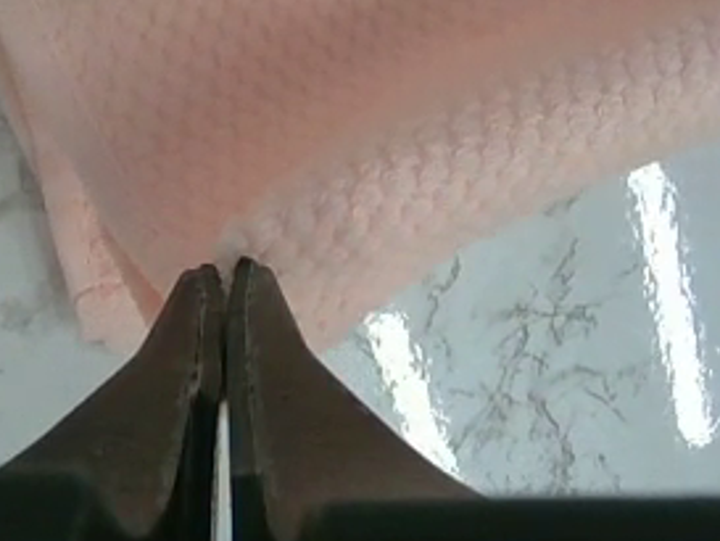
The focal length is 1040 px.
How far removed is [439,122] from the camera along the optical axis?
0.178 metres

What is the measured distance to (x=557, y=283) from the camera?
10.95 inches

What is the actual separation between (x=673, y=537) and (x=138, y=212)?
16.9 centimetres

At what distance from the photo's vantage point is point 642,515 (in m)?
0.036

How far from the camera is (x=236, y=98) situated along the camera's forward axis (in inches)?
7.74

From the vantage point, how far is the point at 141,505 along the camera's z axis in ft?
0.230

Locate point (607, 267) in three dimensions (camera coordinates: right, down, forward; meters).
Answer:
(0.064, -0.001, 0.283)

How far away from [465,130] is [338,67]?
0.036 meters

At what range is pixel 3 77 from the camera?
7.12 inches

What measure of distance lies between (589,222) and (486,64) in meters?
0.086

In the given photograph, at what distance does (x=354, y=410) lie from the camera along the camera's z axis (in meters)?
0.095

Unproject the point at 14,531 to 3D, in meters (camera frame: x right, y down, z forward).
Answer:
(-0.011, 0.008, 0.033)

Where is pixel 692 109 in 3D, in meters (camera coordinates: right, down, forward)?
(0.061, -0.030, 0.196)

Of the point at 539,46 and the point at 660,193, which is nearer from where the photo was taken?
the point at 539,46

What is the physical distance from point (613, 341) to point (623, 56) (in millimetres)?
120

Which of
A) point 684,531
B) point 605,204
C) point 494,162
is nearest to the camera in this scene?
point 684,531

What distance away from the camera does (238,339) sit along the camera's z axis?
0.376 ft

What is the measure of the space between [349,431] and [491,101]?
0.108 metres

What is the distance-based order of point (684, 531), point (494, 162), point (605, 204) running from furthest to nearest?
1. point (605, 204)
2. point (494, 162)
3. point (684, 531)

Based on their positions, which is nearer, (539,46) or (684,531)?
(684,531)

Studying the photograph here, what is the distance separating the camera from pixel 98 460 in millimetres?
81

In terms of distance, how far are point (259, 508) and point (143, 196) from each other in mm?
132

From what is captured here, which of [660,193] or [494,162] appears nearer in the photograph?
[494,162]
